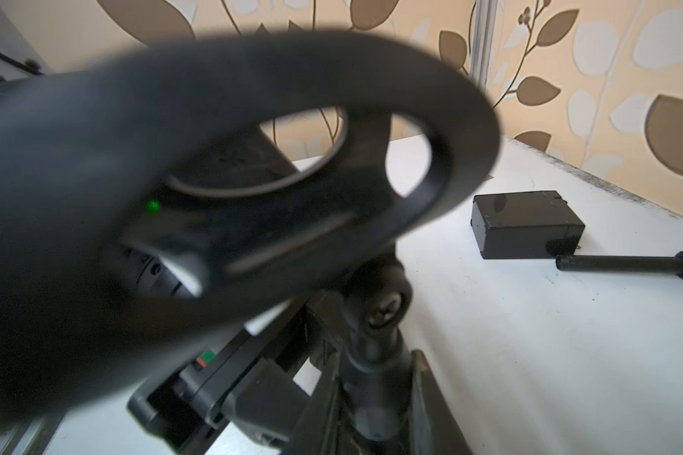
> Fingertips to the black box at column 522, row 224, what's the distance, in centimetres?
25.3
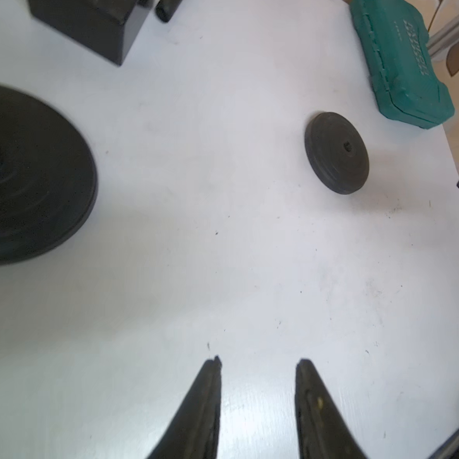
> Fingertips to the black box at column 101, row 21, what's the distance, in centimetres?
25.8
